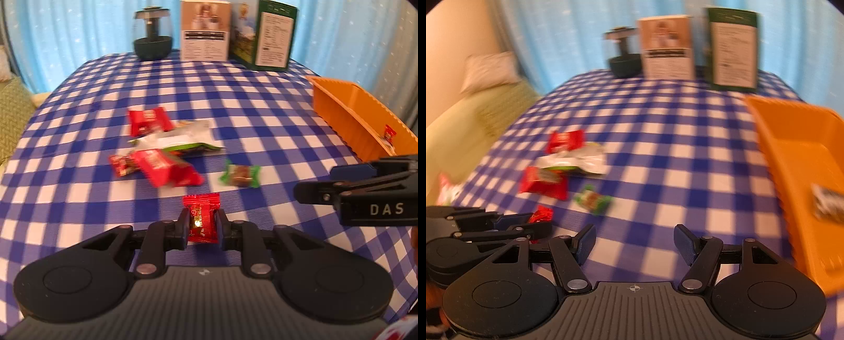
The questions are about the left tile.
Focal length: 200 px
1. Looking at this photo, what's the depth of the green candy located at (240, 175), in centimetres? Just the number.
20
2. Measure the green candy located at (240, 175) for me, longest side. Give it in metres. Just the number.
0.04
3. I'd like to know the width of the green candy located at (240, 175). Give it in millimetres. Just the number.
24
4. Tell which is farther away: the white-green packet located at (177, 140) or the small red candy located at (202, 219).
white-green packet
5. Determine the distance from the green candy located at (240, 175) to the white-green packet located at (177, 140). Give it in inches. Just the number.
3
